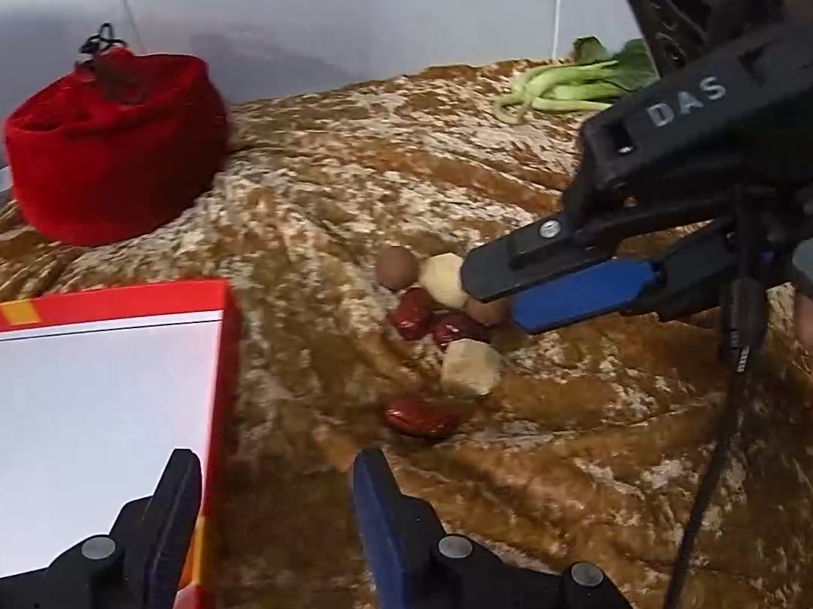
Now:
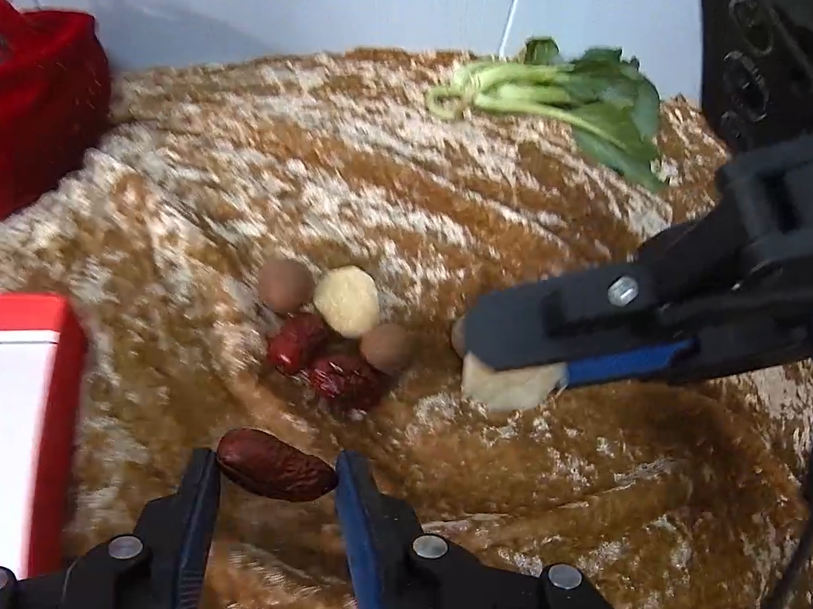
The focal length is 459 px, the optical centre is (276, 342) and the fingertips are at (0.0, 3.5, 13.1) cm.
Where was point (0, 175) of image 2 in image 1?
[145, 195]
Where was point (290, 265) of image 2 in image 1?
[398, 253]
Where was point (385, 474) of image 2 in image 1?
[482, 407]
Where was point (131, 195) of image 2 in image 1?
[262, 206]
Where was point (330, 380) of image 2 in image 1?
[448, 338]
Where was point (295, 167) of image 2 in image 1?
[391, 176]
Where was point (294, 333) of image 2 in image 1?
[413, 304]
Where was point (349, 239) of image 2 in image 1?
[441, 230]
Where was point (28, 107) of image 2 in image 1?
[168, 137]
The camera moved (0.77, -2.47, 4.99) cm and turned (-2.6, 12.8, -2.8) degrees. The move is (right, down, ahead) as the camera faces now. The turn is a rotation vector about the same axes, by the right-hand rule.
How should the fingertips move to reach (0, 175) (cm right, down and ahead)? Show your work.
Same point in image 1: (145, 195)
Lens distortion: too large to triangulate
Depth ≈ 19.5 cm
Right of the camera ≈ -14.3 cm
Down from the camera ≈ -8.6 cm
Offset = (right, down, depth) - fingertips = (-14.3, -8.6, 19.5) - (0.0, 3.5, 13.1) = (-14.3, -12.1, 6.4) cm
If I closed now, would that point be between the fingertips? no
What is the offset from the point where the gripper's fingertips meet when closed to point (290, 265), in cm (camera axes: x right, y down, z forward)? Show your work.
Same point in image 1: (398, 253)
Lens distortion: too large to triangulate
Depth ≈ 18.4 cm
Right of the camera = (x - centre x) · depth / focal length = (290 - 276) · 18.4 / 459 = 0.6 cm
Down from the camera = (y - centre y) · depth / focal length = (265 - 342) · 18.4 / 459 = -3.1 cm
Offset = (right, down, depth) - fingertips = (0.6, -3.1, 18.4) - (0.0, 3.5, 13.1) = (0.6, -6.6, 5.3) cm
If I closed now, would that point be between the fingertips? no
